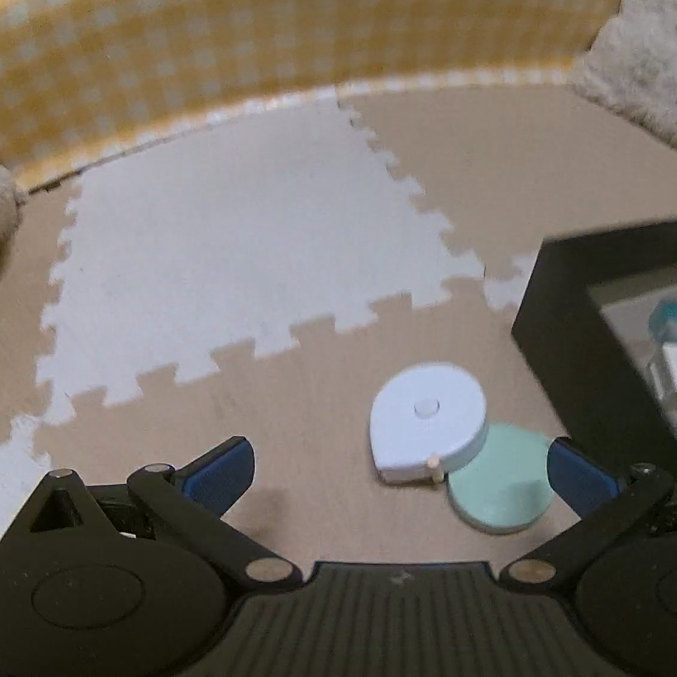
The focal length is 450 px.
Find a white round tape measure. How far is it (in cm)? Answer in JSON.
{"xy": [429, 421], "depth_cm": 18.9}
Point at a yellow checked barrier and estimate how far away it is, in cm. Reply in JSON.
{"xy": [259, 16], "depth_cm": 31.0}
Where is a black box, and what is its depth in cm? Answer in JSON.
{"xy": [557, 314], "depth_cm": 19.8}
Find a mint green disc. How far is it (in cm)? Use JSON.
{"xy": [500, 490], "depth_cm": 18.1}
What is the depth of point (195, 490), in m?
0.099
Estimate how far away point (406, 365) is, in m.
0.234
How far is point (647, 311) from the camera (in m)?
0.262
